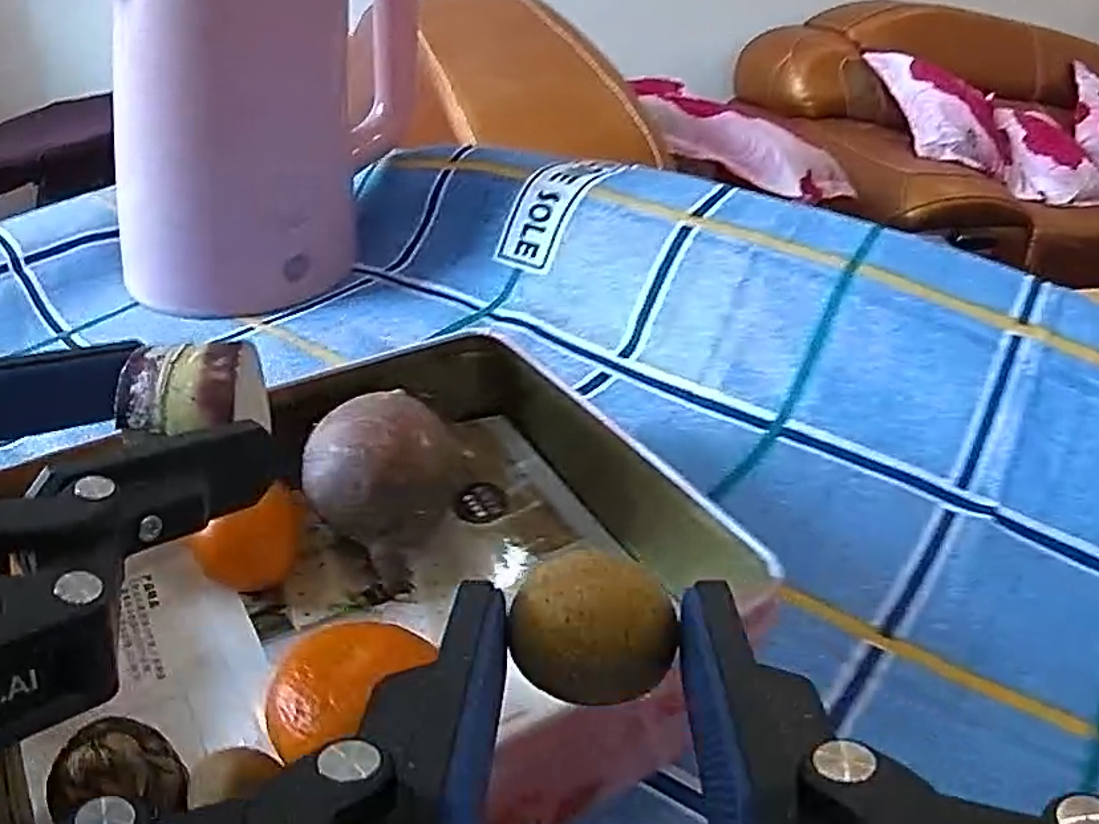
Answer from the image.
For the small round brown-yellow fruit at pixel (593, 626), the width is 2.5 centimetres.
The real-world width of the small brown round fruit at pixel (380, 459) is close to 4.6 centimetres.
In this photo, of the small brown round fruit at pixel (380, 459) and the small round brown-yellow fruit at pixel (593, 626), the more distant one is the small brown round fruit.
